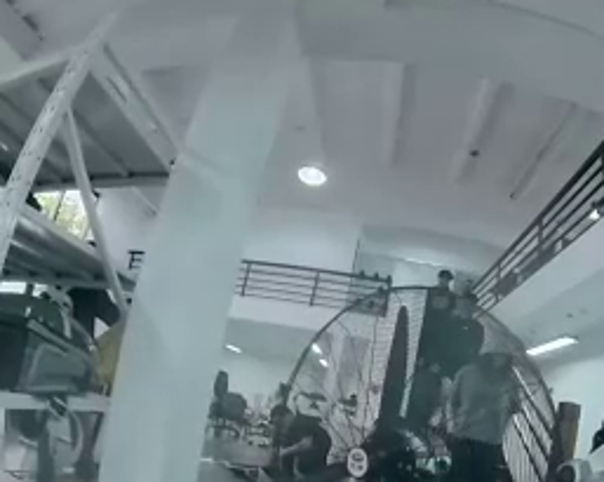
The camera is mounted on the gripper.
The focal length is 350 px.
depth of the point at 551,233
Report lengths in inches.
About 147.6 inches.

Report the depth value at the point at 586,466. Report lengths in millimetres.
About 164 millimetres.

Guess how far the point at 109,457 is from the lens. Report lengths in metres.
About 0.815 metres.

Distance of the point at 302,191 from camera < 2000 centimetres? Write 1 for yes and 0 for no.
1

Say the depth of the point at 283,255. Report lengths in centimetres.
About 666.4 centimetres.

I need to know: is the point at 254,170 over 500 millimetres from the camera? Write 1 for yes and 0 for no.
1

